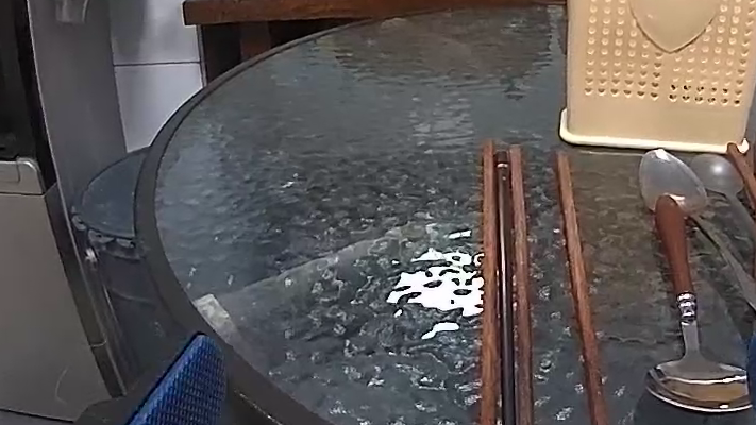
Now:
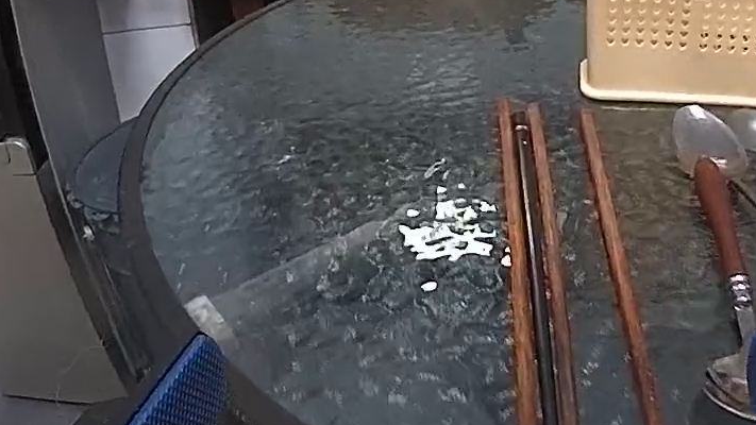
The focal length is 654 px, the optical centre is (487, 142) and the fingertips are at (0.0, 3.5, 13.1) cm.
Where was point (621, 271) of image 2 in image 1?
[581, 289]
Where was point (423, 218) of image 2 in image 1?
[409, 239]
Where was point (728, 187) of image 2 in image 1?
[686, 222]
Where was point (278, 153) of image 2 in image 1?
[282, 179]
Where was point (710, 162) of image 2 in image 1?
[671, 199]
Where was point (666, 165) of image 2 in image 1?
[632, 202]
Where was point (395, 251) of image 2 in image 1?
[382, 265]
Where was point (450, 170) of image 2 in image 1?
[436, 200]
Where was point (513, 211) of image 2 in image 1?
[488, 236]
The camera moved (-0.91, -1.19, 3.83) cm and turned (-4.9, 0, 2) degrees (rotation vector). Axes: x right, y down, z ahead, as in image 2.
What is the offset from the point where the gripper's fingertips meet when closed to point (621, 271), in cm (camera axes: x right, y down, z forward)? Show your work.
Same point in image 1: (581, 289)
Lens distortion: small
Corrected for the turn = (581, 289) rotated by (4.9, 0, -2) degrees = (584, 228)
Parallax in y = 228 - 271 = -43 px
Pixels from centre = 228 - 142 = 86 px
Depth = (focal length * move down - pixels from centre * move ahead) / parallax = (654 * (-1.19) - 86 * 3.83) / (-43) = (-778.26 - 329.38) / (-43) = -1107.64 / (-43) = 25.8 cm
Right of the camera ~ 5.4 cm
Down from the camera ~ 5.3 cm
Offset = (right, down, depth) - fingertips = (5.4, 5.3, 25.8) - (0.0, 3.5, 13.1) = (5.4, 1.8, 12.7) cm
Between the fingers? no
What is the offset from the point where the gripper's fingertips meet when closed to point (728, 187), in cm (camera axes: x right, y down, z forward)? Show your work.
Same point in image 1: (686, 222)
Lens distortion: too large to triangulate
Estimated depth ~ 30.7 cm
Right of the camera ~ 11.9 cm
Down from the camera ~ 2.3 cm
Offset = (right, down, depth) - fingertips = (11.9, 2.3, 30.7) - (0.0, 3.5, 13.1) = (11.9, -1.2, 17.6) cm
Between the fingers? no
